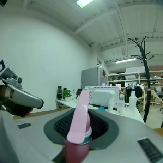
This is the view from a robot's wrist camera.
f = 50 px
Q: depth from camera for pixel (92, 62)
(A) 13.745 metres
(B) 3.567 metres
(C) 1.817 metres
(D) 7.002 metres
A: (C) 1.817 metres
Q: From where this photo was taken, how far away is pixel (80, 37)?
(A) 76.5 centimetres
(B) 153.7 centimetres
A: (B) 153.7 centimetres
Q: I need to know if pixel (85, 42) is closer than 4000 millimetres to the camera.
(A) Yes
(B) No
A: (A) Yes
